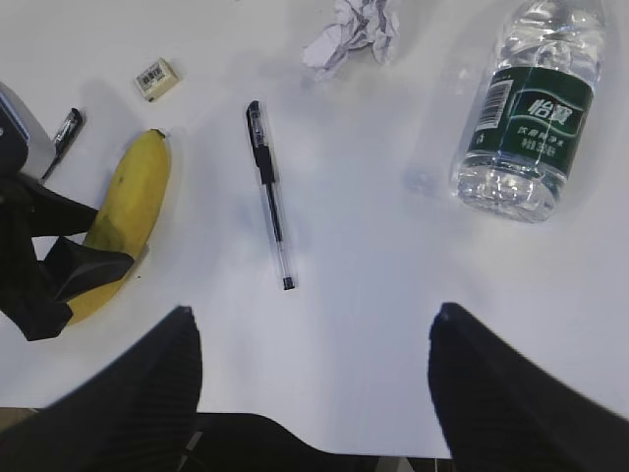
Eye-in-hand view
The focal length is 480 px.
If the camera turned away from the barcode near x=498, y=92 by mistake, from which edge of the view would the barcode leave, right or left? right
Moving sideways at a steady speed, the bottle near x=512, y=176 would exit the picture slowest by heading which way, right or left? left
